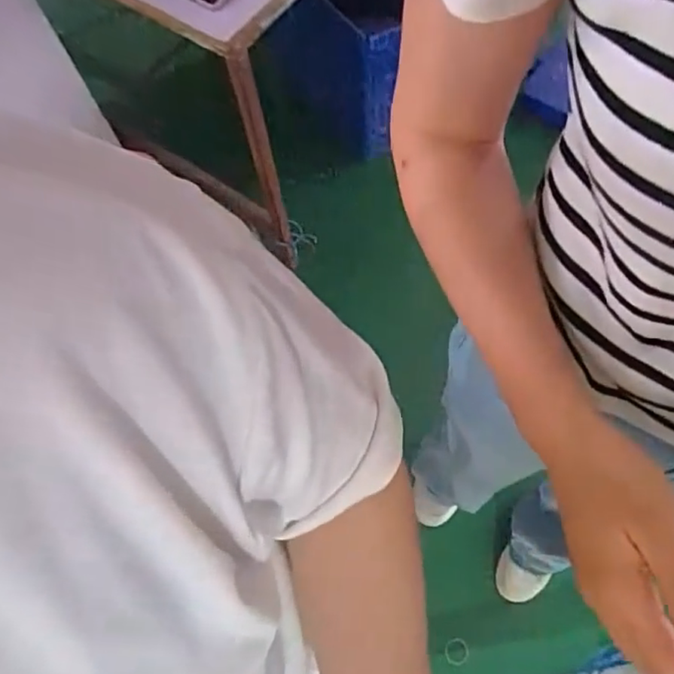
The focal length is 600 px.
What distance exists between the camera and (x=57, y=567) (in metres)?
0.154

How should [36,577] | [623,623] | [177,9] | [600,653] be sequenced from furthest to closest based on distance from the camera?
[600,653] > [177,9] > [623,623] > [36,577]

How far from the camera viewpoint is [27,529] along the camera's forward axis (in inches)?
5.81

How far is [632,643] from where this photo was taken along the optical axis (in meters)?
0.271

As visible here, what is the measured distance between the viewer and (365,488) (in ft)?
0.998

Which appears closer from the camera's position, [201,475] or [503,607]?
[201,475]

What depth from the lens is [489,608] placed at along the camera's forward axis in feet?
3.808

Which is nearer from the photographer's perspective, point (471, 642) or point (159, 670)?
point (159, 670)

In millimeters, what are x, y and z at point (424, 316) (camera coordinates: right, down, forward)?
(157, -34, 1045)

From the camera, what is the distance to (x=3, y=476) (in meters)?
0.141

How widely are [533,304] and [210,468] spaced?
0.255 meters

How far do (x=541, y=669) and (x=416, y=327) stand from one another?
695 mm

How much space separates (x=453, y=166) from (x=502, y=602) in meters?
1.037

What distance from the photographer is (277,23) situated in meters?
0.902

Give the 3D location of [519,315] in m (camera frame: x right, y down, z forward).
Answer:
(0.116, -0.013, 0.369)

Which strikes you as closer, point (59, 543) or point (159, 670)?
point (59, 543)

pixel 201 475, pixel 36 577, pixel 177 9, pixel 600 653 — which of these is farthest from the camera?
pixel 600 653

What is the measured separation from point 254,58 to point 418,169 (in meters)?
0.633

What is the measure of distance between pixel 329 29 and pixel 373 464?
77.2 cm

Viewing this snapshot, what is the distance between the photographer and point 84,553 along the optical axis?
0.159 metres

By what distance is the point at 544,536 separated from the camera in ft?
3.411

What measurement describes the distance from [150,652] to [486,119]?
330 mm

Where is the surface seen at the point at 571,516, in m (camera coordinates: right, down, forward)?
(0.126, 0.096, 0.305)
